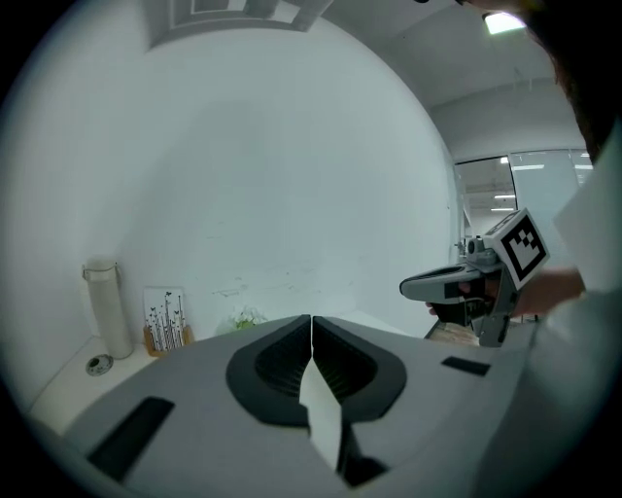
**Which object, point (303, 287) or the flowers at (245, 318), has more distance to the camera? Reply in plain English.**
Comparing the flowers at (245, 318) and point (303, 287), the more distant object is point (303, 287).

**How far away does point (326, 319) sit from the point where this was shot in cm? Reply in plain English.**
The depth at point (326, 319) is 10 centimeters.

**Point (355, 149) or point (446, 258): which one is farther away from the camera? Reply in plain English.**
Between point (446, 258) and point (355, 149), the one that lies farther from the camera is point (446, 258).

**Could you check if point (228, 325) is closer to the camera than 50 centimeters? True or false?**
true

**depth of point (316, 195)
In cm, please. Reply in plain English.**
Seen from the camera, point (316, 195) lies at a depth of 38 centimeters.

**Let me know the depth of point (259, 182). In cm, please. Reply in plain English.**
Measured from the camera, point (259, 182) is 30 centimeters away.

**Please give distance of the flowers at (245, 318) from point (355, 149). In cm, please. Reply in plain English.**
The distance of the flowers at (245, 318) from point (355, 149) is about 61 centimeters.

